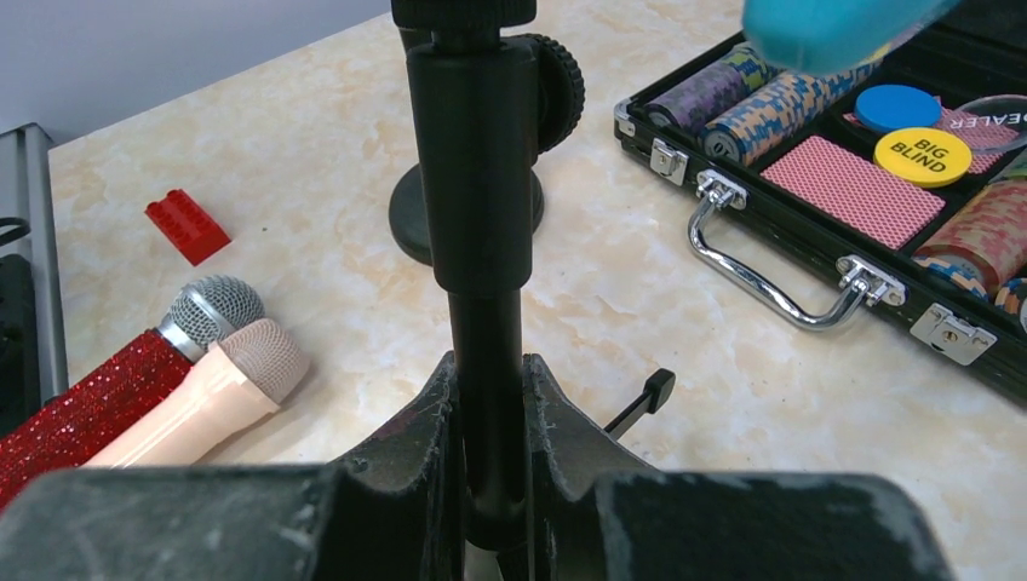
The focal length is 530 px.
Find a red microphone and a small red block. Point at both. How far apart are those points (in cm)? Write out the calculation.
Red microphone: pixel (87, 416), depth ≈ 26.7 cm
Small red block: pixel (194, 233), depth ≈ 37.2 cm
Difference in the image plane ≈ 10.8 cm
Depth difference = 37.2 − 26.7 = 10.5 cm
Straight-line distance = √(difference in the image plane² + depth difference²) = √(10.8² + 10.5²) = 15.1 cm
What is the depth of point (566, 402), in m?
0.106
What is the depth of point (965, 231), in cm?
26.3
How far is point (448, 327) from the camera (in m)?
0.320
